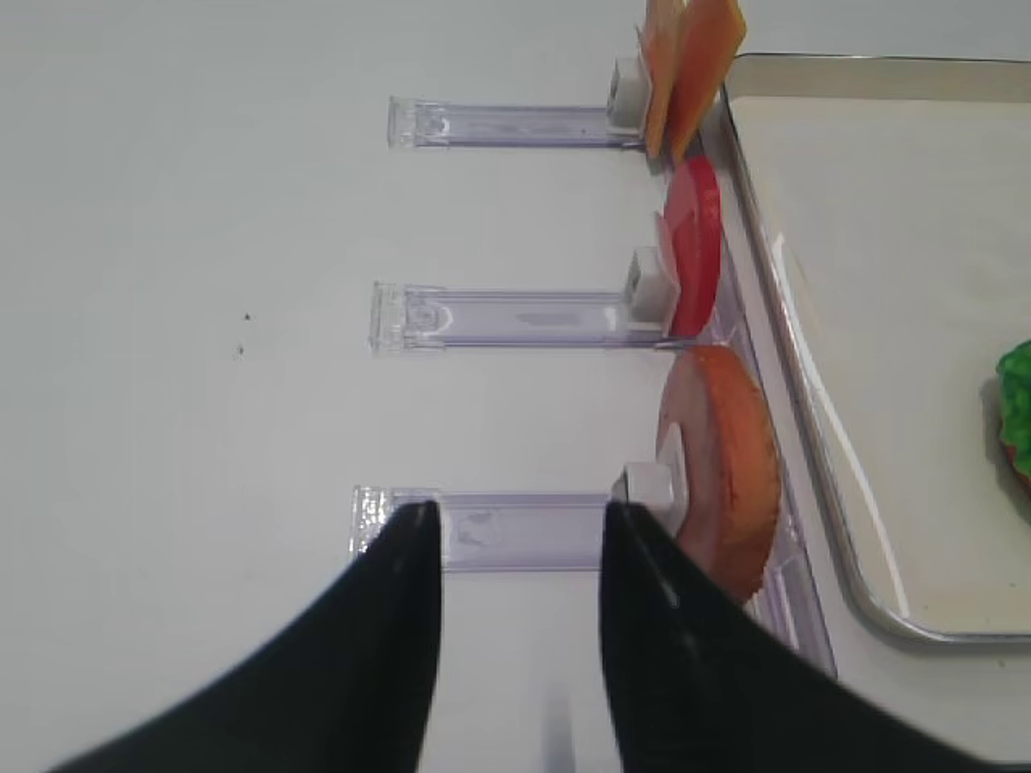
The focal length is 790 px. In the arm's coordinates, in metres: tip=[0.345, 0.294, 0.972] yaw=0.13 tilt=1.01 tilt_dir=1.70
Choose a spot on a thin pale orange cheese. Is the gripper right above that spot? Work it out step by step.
Thin pale orange cheese: at (714, 28)
Spot straight below the gripper: (514, 765)
Gap right in the image: about 0.106 m
Gap up in the image: about 0.331 m
Image right, in the arm's axes = (cos(yaw), sin(yaw)) = (cos(0.13), sin(0.13)) = (0.992, 0.130)
Image up, in the arm's axes = (-sin(yaw), cos(yaw)) = (-0.130, 0.992)
Move = gap right * image right + gap up * image up = 0.106 * (0.992, 0.130) + 0.331 * (-0.130, 0.992) = (0.062, 0.342) m
Goal = tip + move = (0.345, 0.294) + (0.062, 0.342) = (0.407, 0.636) m
Distance to move = sqrt(0.062^2 + 0.342^2) = 0.348 m
Lined up (within 0.02 m)? 0.348 >= 0.02, so no
